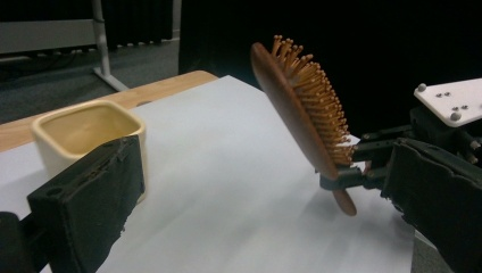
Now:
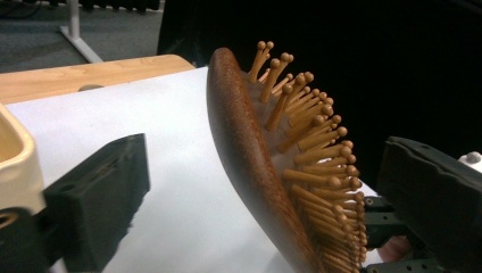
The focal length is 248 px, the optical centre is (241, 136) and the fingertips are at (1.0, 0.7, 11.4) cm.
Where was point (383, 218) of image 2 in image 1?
[376, 145]
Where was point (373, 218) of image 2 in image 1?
[368, 146]
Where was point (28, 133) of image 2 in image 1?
[139, 118]
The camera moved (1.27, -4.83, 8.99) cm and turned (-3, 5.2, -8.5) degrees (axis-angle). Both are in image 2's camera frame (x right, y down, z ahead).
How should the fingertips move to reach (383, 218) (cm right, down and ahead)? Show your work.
Same point in image 1: (376, 145)
Lens distortion: small
With the camera's turn undone = (376, 145) rotated by (3, -5.2, 8.5) degrees = (346, 149)
Disparity in y = 149 - 218 = -69 px
Pixels from centre = 149 - 136 = 13 px
Depth = (focal length * move down - pixels from centre * move ahead) / disparity = (248 * (-4.83) - 13 * 8.99) / (-69) = (-1197.84 - 116.87) / (-69) = -1314.71 / (-69) = 19.1 cm
Right of the camera ~ 11.1 cm
Down from the camera ~ 6.4 cm
Offset = (right, down, depth) - fingertips = (11.1, 6.4, 19.1) - (1.0, 0.7, 11.4) = (10.1, 5.7, 7.7) cm
Is that point where the fingertips would close? no
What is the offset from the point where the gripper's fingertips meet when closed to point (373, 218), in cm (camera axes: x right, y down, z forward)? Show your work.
Same point in image 1: (368, 146)
Lens distortion: small
With the camera's turn undone = (368, 146) rotated by (3, -5.2, 8.5) degrees = (339, 149)
Disparity in y = 149 - 218 = -69 px
Pixels from centre = 149 - 136 = 13 px
Depth = (focal length * move down - pixels from centre * move ahead) / disparity = (248 * (-4.83) - 13 * 8.99) / (-69) = (-1197.84 - 116.87) / (-69) = -1314.71 / (-69) = 19.1 cm
Right of the camera ~ 10.3 cm
Down from the camera ~ 6.4 cm
Offset = (right, down, depth) - fingertips = (10.3, 6.4, 19.1) - (1.0, 0.7, 11.4) = (9.3, 5.7, 7.7) cm
Is that point where the fingertips would close? no
